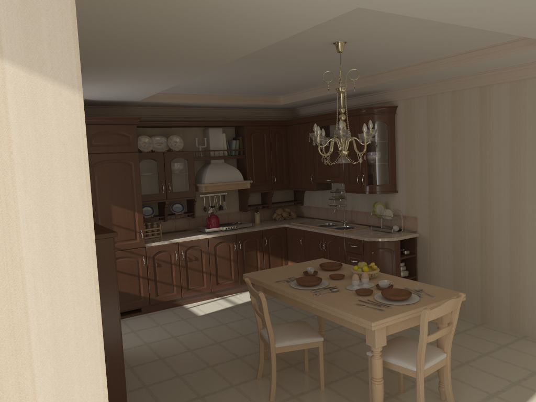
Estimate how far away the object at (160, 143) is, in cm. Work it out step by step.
Edges: (152, 148), (169, 148)
Physical size ≈ 22.2 cm
Apparent size = 169 - 152 = 17 px
Focal length ≈ 460 px
Distance from the camera = focal length * physical size / apparent size = 460 * 22.2 / 17 = 600.7 cm
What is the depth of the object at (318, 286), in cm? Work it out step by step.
Edges: (290, 285), (328, 284)
Physical size ≈ 30.1 cm
Apparent size = sqrt((328 - 290)^2 + (285 - 284)^2) = 38 px
Distance from the camera = focal length * physical size / apparent size = 460 * 30.1 / 38 = 364.4 cm
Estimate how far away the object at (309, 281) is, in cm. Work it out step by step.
Edges: (296, 280), (321, 280)
Physical size ≈ 20.1 cm
Apparent size = 321 - 296 = 25 px
Distance from the camera = focal length * physical size / apparent size = 460 * 20.1 / 25 = 369.8 cm
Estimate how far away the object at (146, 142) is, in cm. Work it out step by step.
Edges: (145, 135), (145, 152)
Physical size ≈ 21.1 cm
Apparent size = 152 - 135 = 17 px
Distance from the camera = focal length * physical size / apparent size = 460 * 21.1 / 17 = 570.9 cm
